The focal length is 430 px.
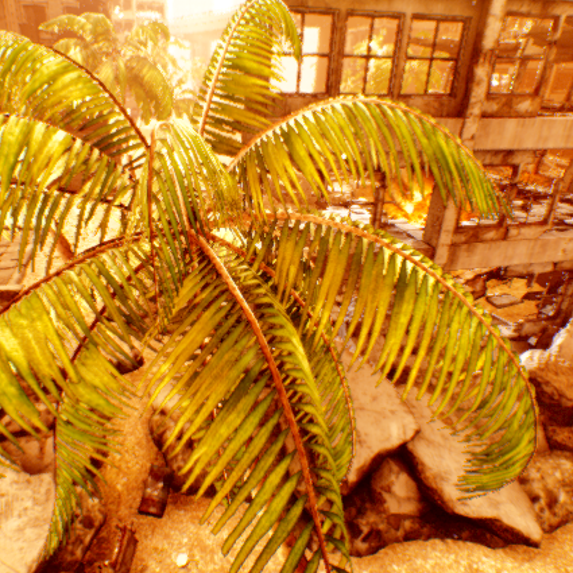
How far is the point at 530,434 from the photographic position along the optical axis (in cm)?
387

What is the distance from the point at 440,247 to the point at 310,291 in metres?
8.18

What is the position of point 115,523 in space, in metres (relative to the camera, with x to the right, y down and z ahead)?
(-3.50, 4.76, 8.71)

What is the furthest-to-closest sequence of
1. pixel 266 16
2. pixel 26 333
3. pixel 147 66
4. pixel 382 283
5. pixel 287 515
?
pixel 147 66 → pixel 266 16 → pixel 382 283 → pixel 26 333 → pixel 287 515

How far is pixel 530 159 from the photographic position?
35.7 ft

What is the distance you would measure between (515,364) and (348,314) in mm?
8393

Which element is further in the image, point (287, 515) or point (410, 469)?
point (410, 469)

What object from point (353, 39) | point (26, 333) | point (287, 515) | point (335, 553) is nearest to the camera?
point (287, 515)

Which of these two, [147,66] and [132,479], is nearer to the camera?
[132,479]

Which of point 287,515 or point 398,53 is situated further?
point 398,53

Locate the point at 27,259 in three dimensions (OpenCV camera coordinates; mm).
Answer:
(-11253, -1185, 17467)

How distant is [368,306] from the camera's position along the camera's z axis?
3587 mm

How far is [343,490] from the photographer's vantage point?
8.21m

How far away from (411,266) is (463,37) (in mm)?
7431

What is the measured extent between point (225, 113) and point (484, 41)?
7415 millimetres

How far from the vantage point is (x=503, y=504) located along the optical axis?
9.11 metres

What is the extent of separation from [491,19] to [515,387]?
8.28 metres

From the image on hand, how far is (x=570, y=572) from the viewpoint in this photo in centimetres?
852

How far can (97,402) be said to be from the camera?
364cm

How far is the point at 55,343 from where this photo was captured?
8.89 feet

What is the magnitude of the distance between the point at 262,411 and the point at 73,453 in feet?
7.53

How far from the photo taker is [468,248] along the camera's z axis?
11.4 metres

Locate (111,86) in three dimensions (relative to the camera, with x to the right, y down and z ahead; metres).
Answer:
(-7.95, -9.05, 18.13)
